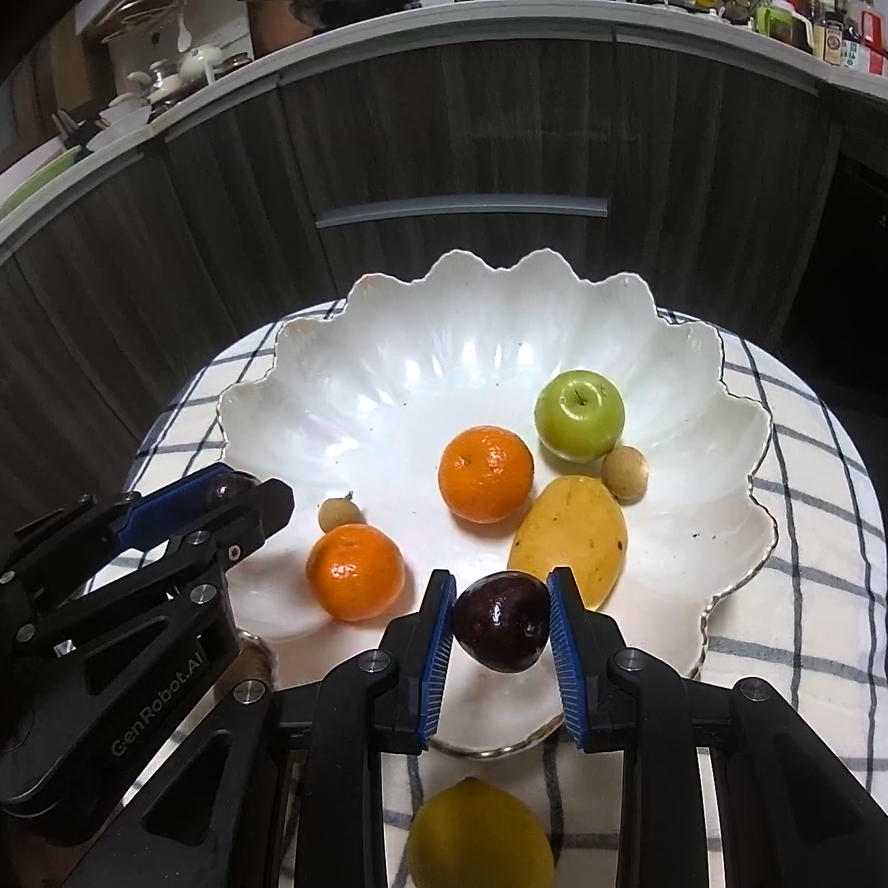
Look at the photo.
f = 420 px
Weighing the white scalloped bowl against the green apple for camera distance, the nearer is the green apple.
The estimated width of the green apple is 1.8 inches.
The distance from the yellow fruit at (574,525) to the white scalloped bowl at (365,393) is 6.6 inches.
